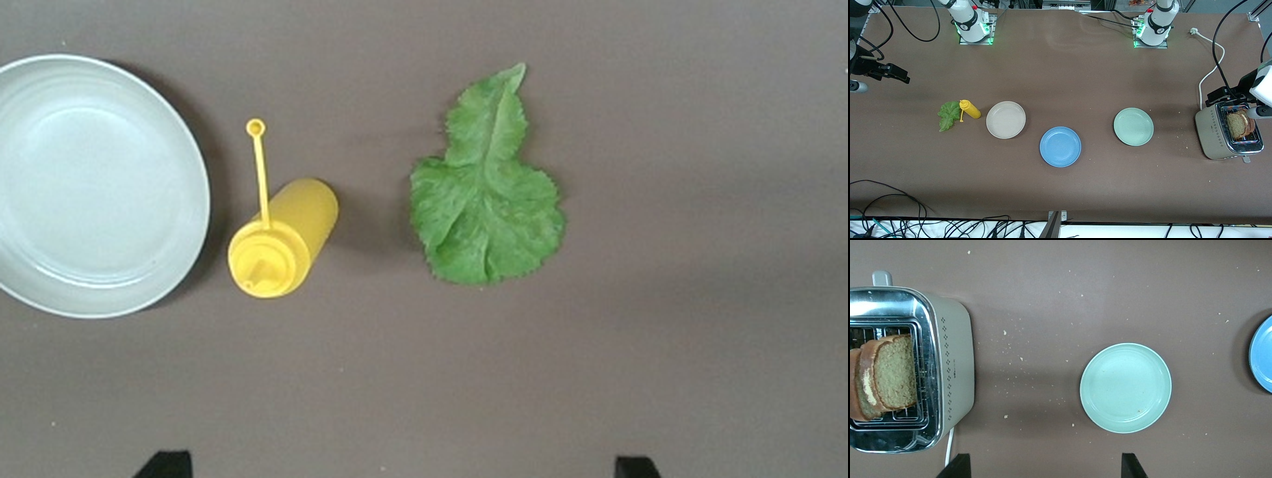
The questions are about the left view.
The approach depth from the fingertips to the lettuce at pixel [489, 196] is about 14.8in.
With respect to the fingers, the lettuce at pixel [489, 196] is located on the right.
